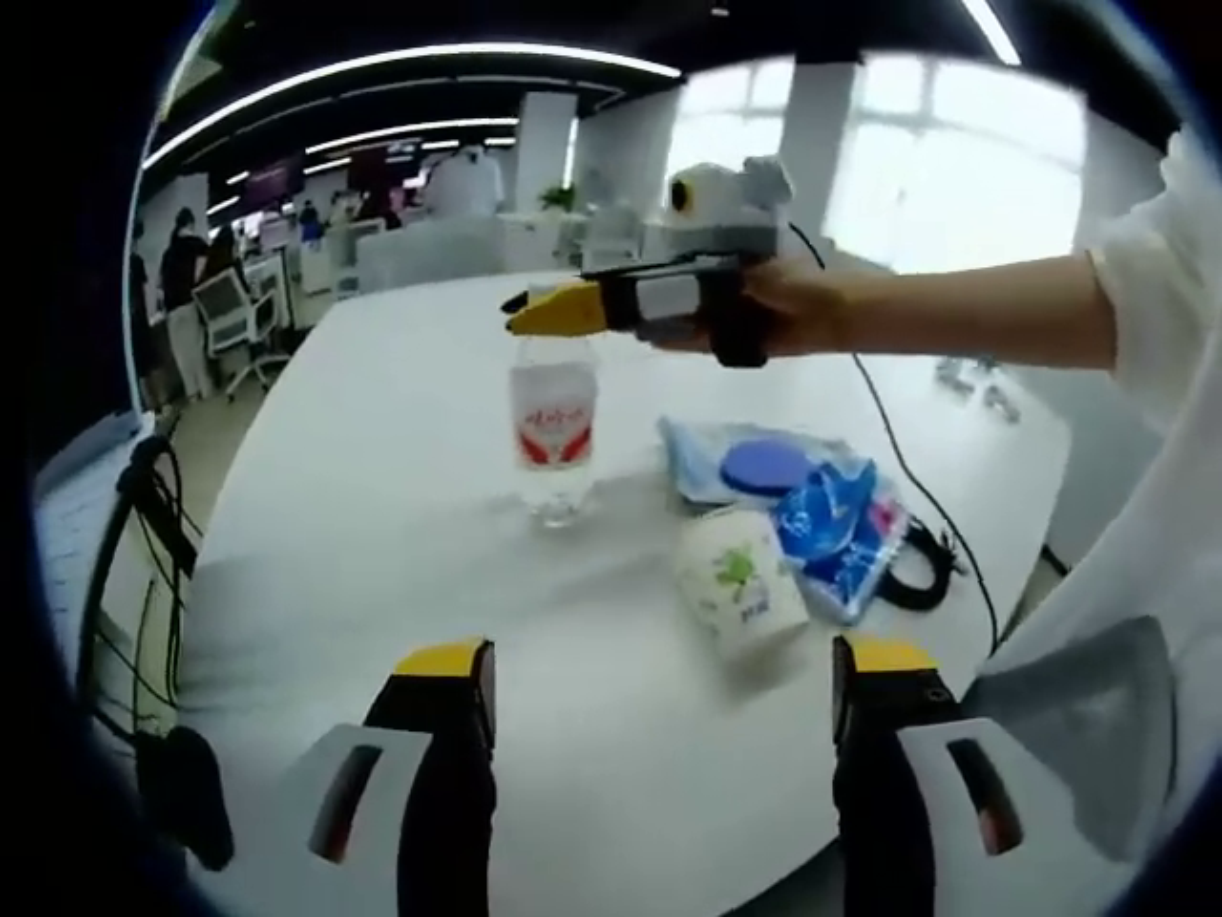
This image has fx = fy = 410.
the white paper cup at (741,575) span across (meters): 0.06
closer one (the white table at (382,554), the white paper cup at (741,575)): white paper cup
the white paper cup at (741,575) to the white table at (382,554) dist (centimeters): 25
